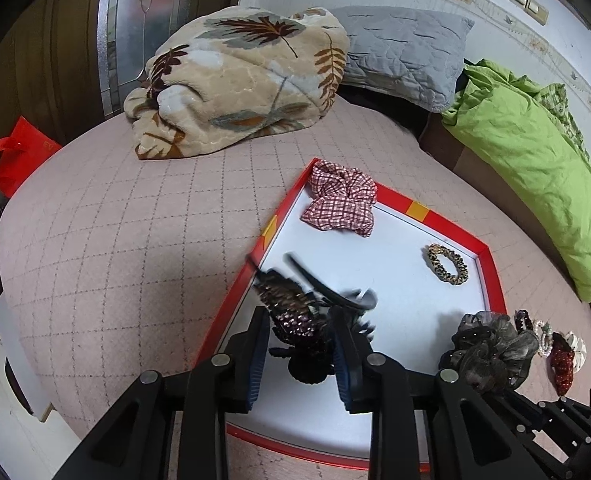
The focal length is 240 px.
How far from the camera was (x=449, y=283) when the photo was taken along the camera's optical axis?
0.23m

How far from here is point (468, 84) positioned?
40.7 centimetres

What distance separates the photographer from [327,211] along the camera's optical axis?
0.22 meters

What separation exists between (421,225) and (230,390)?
27.9cm

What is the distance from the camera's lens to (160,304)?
0.15 metres

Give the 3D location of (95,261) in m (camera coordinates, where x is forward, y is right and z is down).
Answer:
(0.161, -0.176, 0.016)

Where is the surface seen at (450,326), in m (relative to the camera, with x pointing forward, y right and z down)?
(0.189, 0.149, 0.082)

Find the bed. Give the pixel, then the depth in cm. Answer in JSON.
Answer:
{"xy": [123, 232], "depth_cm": 18.6}

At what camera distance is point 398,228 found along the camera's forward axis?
10.25 inches

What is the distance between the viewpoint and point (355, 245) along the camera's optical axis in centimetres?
22.7

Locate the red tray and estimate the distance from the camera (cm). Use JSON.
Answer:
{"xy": [439, 220], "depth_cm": 26.4}

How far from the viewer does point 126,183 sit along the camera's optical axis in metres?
0.23

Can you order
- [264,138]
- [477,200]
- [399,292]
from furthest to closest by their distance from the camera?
[477,200], [264,138], [399,292]

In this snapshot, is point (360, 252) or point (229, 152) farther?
point (229, 152)

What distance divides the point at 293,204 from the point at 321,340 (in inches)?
6.15

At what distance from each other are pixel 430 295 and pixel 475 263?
0.412 feet

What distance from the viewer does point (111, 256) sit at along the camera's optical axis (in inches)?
6.61

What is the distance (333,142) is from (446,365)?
0.35 m

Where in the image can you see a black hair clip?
(301, 303)

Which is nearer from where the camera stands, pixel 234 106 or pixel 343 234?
pixel 343 234
